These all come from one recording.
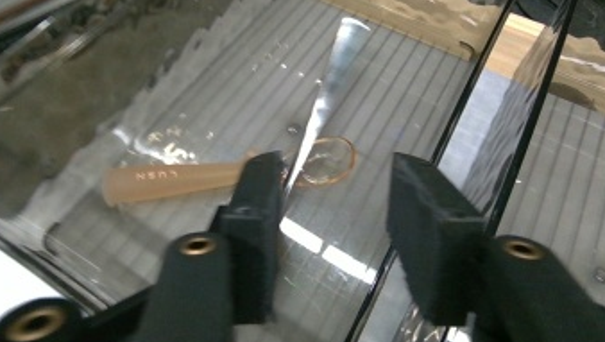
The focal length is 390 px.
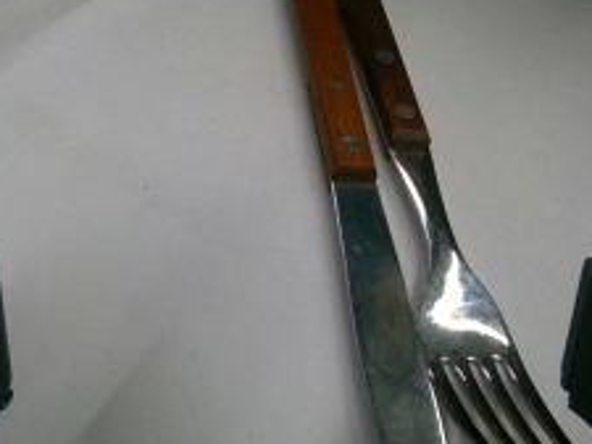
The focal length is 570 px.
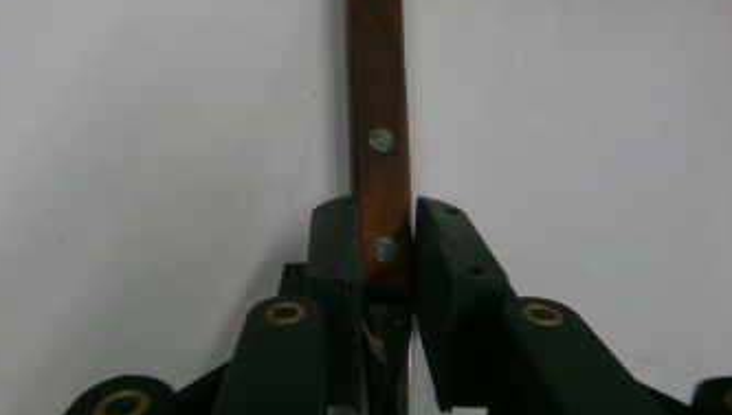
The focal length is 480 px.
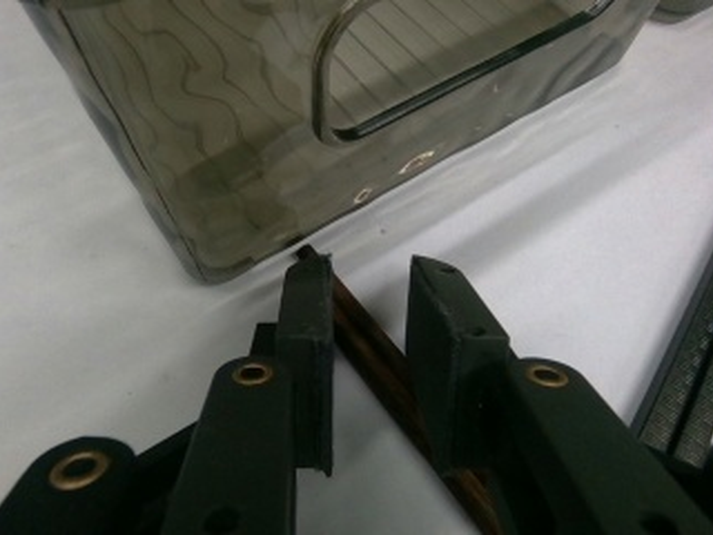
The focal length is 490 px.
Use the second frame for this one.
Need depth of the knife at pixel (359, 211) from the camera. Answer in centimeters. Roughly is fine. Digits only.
15
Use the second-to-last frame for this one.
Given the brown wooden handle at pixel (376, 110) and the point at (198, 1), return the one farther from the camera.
point at (198, 1)
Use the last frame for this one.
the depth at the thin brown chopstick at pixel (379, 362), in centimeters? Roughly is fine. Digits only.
11
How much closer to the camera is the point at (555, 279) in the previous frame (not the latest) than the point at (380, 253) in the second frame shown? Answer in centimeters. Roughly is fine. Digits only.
3
